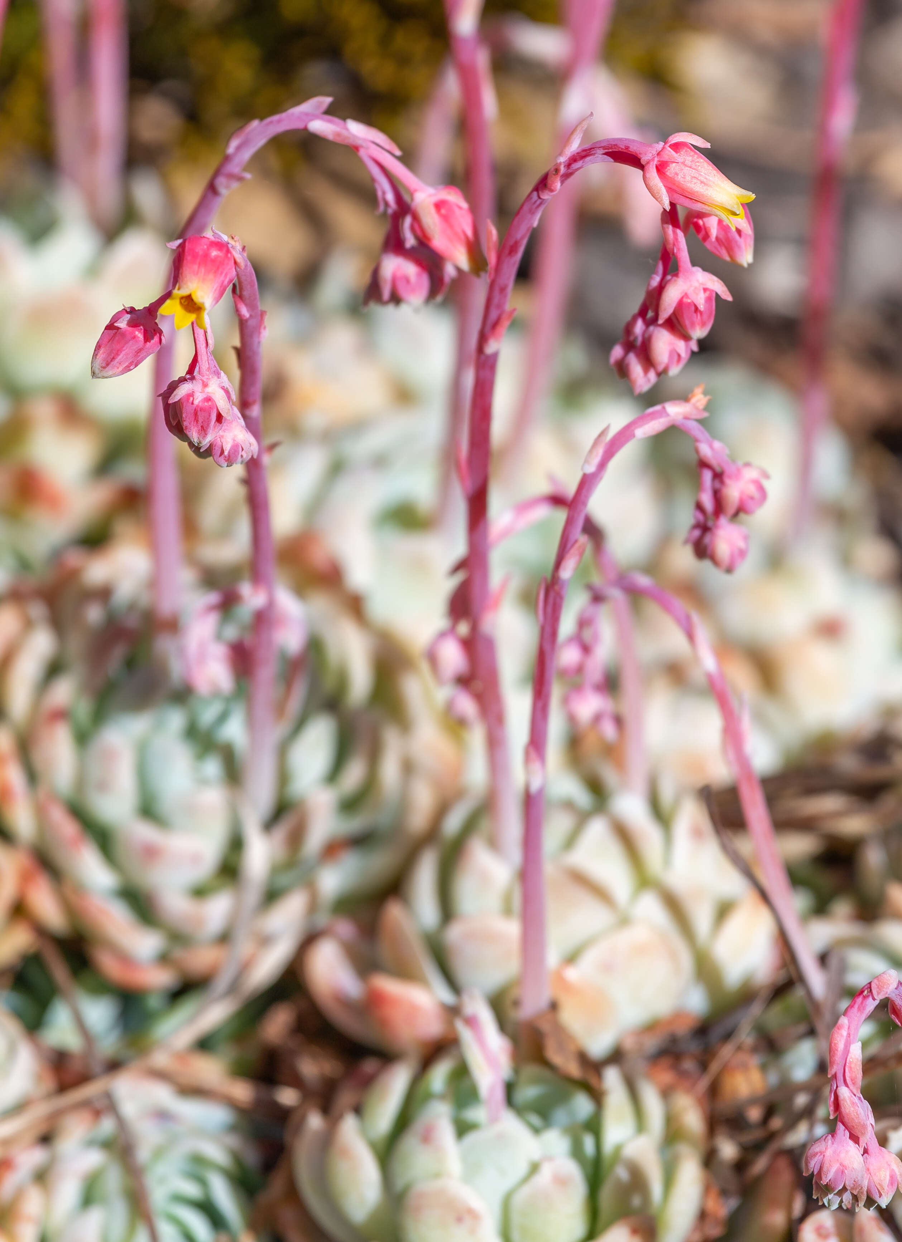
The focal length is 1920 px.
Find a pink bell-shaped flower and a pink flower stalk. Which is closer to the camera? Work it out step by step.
Pink bell-shaped flower: at (199, 278), depth ≈ 21.3 cm
Pink flower stalk: at (480, 462), depth ≈ 26.1 cm
Comparison: 21.3 < 26.1
Closer to the camera: pink bell-shaped flower
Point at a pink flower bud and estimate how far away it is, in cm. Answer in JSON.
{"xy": [692, 180], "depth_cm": 21.7}
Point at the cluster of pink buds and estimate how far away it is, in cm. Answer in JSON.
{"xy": [687, 283], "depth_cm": 22.4}
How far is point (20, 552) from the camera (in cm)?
37.1
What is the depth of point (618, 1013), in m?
0.289
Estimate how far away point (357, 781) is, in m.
0.320
